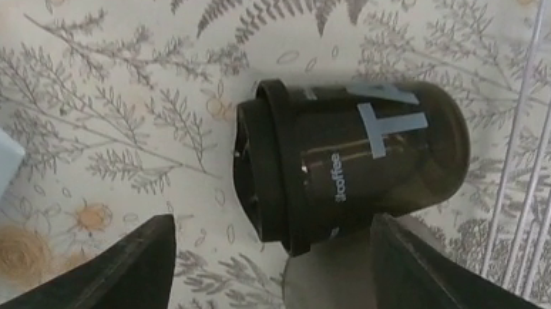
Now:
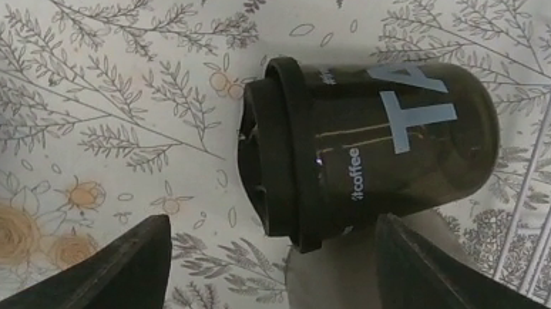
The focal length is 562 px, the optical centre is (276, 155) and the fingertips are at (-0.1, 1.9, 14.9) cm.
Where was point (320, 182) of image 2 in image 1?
[306, 188]
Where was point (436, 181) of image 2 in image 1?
[415, 187]
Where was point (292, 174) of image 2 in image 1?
[280, 179]
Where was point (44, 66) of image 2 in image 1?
[56, 97]
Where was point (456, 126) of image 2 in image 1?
[431, 136]
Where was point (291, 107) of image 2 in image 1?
[277, 119]
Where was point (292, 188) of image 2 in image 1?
[281, 193]
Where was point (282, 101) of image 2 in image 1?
[269, 115]
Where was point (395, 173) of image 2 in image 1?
[376, 178]
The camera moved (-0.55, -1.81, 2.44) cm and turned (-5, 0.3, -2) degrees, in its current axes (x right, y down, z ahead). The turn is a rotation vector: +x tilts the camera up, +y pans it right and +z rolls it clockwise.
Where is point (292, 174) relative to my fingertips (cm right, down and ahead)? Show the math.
Same point in image 1: (280, 179)
Lens distortion: small
Corrected for the turn = (280, 179) rotated by (5, -0.3, 2) degrees = (277, 130)
Shift in y = 130 - 174 = -44 px
Pixels from centre = 130 - 155 = -25 px
Depth = (focal length × move down - pixels from centre × move ahead) / shift = (562 × (-1.81) - (-25) × 2.44) / (-44) = (-1017.22 - (-61)) / (-44) = -956.22 / (-44) = 21.7 cm
Right of the camera = (x - centre x) × depth / focal length = (292 - 276) × 21.7 / 562 = 0.6 cm
Down from the camera = (y - centre y) × depth / focal length = (174 - 155) × 21.7 / 562 = 0.7 cm
From the fingertips = (right, down, depth) - fingertips = (0.6, 0.7, 21.7) - (-0.1, 1.9, 14.9) = (0.7, -1.2, 6.8) cm
Between the fingers? no
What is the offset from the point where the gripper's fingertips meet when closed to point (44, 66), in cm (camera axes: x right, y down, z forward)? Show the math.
Same point in image 1: (56, 97)
Lens distortion: small
Corrected for the turn = (56, 97) rotated by (5, -0.3, 2) degrees = (53, 39)
Shift in y = 39 - 66 = -27 px
Pixels from centre = 39 - 155 = -116 px
Depth = (focal length × move down - pixels from centre × move ahead) / shift = (562 × (-1.81) - (-116) × 2.44) / (-27) = (-1017.22 - (-283.04)) / (-27) = -734.18 / (-27) = 27.2 cm
Right of the camera ≈ -11.4 cm
Down from the camera ≈ -4.4 cm
From the fingertips = (right, down, depth) - fingertips = (-11.4, -4.4, 27.2) - (-0.1, 1.9, 14.9) = (-11.3, -6.3, 12.3) cm
Between the fingers? no
